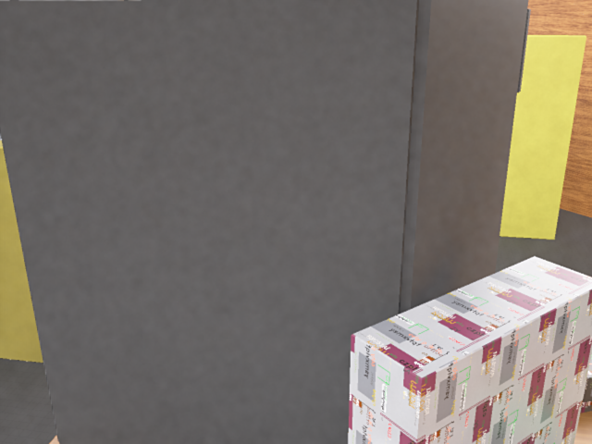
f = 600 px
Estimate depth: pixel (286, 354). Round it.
About 47 centimetres
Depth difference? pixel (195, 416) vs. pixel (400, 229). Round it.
About 16 centimetres
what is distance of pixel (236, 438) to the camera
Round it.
About 53 centimetres
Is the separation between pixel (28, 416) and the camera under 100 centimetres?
No
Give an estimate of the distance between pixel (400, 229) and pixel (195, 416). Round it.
About 29 centimetres
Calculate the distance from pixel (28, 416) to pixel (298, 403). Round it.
About 198 centimetres
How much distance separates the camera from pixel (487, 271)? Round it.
About 65 centimetres
